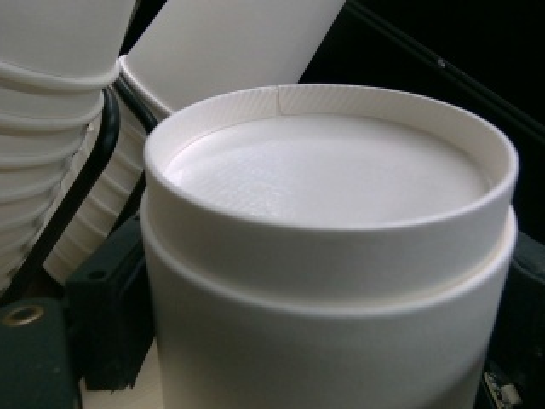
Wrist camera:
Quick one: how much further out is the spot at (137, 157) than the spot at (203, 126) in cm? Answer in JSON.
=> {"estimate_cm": 8.0}
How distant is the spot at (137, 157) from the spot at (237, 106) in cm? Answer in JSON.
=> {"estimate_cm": 9.3}
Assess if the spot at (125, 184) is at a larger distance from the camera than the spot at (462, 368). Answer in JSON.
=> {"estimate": true}
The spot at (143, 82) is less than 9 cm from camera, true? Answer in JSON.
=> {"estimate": false}
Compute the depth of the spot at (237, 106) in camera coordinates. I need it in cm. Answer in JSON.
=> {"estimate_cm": 9.7}
